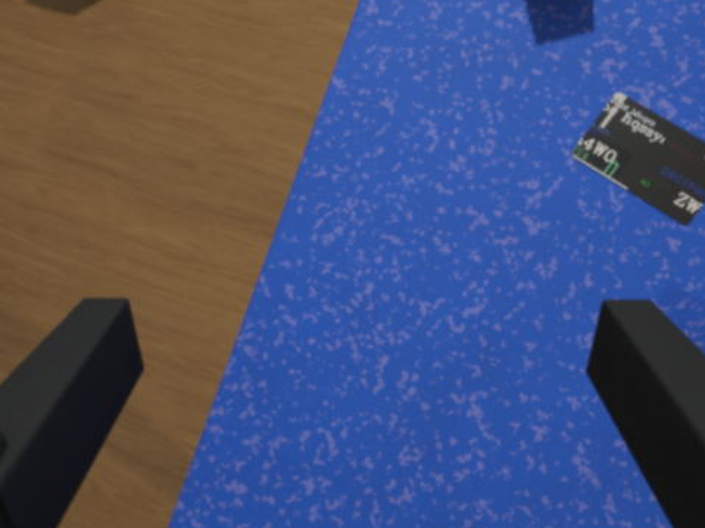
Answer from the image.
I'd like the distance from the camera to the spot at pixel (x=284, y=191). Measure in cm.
130.8 cm.
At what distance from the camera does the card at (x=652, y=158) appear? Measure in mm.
378 mm.
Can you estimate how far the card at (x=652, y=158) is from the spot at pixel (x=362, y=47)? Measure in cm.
21.3 cm.
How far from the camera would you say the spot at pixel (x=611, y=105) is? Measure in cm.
38.7 cm.
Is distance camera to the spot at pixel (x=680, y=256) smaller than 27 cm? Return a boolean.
False
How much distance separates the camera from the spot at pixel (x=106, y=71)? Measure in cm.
142.8 cm.
